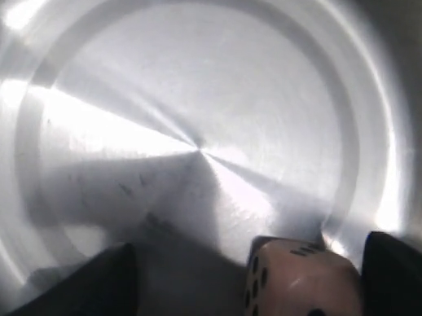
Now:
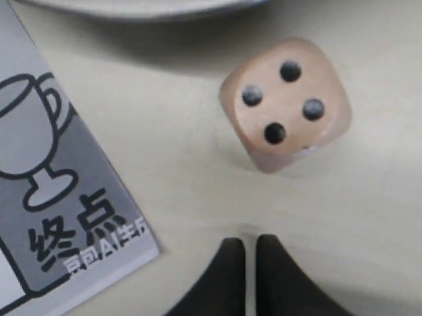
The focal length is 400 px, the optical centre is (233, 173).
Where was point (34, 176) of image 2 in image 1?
out of view
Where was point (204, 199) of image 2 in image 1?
out of view
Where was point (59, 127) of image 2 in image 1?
out of view
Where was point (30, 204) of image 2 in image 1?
out of view
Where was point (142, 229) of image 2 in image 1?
out of view
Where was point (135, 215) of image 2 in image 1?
out of view
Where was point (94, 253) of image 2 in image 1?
out of view
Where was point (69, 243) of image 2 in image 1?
out of view
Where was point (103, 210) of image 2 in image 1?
out of view
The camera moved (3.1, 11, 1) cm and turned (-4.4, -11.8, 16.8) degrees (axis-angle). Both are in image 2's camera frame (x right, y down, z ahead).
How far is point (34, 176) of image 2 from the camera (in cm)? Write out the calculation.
Same point in image 1: out of view, so can't triangulate
Estimated depth ≈ 14.0 cm
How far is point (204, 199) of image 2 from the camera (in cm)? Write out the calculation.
Same point in image 1: out of view, so can't triangulate
Estimated depth ≈ 13.6 cm
